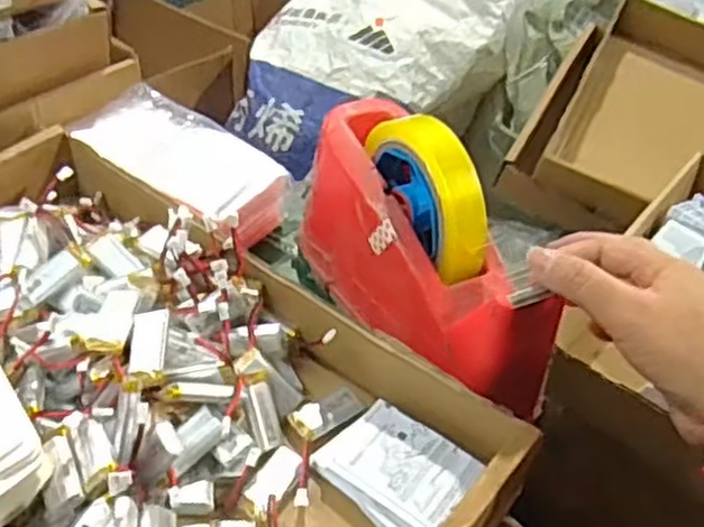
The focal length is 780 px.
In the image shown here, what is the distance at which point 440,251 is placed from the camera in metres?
0.430

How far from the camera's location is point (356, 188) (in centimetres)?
45.3

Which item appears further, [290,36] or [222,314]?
[290,36]

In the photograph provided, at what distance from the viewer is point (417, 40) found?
1196 millimetres

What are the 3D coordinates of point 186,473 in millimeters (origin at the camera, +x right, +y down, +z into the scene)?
(-84, 107, 389)

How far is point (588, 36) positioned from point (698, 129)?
0.201m

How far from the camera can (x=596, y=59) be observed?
1.095 metres

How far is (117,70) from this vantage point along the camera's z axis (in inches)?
22.86

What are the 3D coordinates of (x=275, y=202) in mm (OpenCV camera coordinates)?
(-54, -43, 544)

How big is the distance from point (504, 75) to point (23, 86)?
946mm

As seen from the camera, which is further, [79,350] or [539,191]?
[539,191]

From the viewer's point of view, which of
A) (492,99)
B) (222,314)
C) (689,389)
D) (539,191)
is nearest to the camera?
(689,389)

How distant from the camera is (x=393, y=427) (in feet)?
1.372

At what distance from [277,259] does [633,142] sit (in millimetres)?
656

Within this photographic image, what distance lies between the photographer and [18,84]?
53.1 cm

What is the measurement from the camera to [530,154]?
0.952 meters

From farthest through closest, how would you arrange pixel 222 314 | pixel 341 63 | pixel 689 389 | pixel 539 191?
pixel 341 63
pixel 539 191
pixel 222 314
pixel 689 389

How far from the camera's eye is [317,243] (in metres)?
0.511

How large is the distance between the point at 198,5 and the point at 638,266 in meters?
1.426

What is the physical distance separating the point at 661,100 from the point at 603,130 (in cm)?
12.1

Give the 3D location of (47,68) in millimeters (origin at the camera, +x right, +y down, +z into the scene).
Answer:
(-217, -139, 543)

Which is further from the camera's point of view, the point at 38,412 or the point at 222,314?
the point at 222,314

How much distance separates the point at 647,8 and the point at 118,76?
2.690 feet
